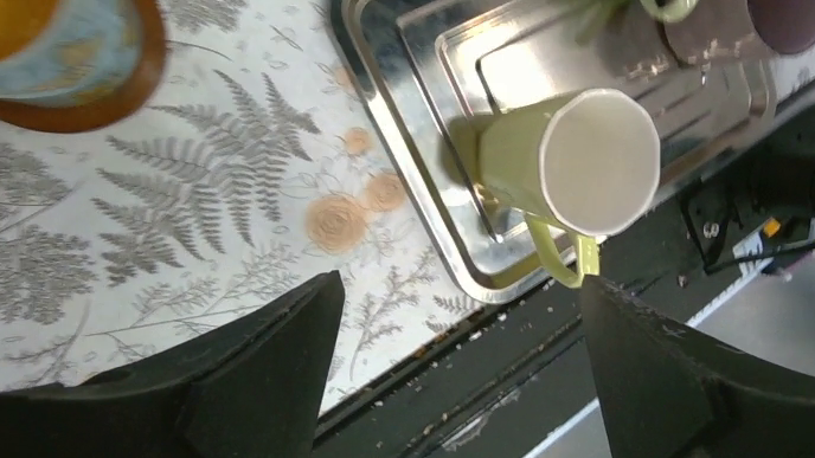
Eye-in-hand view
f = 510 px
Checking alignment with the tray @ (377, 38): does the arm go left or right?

Left.

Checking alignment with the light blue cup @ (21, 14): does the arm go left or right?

Left.

